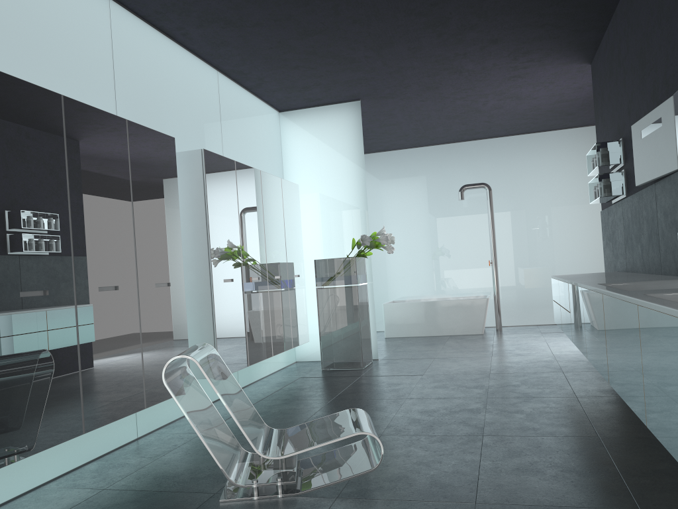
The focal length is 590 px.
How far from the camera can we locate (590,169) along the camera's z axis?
6.88 meters

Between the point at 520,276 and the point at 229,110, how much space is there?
6.96 m

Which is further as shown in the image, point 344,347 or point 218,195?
point 344,347

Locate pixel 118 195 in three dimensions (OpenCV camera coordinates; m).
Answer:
(-1.62, -0.53, 4.33)

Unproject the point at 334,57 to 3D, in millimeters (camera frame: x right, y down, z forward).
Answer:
(-58, -2432, 6805)

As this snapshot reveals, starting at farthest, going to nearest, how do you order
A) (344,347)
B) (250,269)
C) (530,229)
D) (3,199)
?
(530,229) > (344,347) > (250,269) > (3,199)

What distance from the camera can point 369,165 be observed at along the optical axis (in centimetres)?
1242

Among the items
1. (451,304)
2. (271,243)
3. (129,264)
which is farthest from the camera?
(451,304)

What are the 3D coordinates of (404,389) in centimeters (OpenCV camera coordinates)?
(71, 131, 629)

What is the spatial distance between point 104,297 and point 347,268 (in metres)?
4.08

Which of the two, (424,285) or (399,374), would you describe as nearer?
(399,374)

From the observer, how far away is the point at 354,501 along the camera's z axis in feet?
10.8

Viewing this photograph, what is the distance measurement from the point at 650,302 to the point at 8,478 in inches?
149

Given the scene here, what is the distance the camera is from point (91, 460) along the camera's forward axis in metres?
4.42

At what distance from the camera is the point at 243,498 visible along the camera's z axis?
3.42 metres

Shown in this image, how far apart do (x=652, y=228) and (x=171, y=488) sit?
4.40m

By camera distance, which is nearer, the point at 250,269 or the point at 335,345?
the point at 250,269

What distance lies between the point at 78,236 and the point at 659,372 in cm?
343

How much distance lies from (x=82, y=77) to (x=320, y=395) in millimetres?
3769

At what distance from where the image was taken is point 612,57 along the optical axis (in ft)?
20.8

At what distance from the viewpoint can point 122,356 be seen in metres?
4.24

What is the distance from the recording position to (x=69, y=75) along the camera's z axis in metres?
4.49

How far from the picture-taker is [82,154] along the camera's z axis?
3976 millimetres
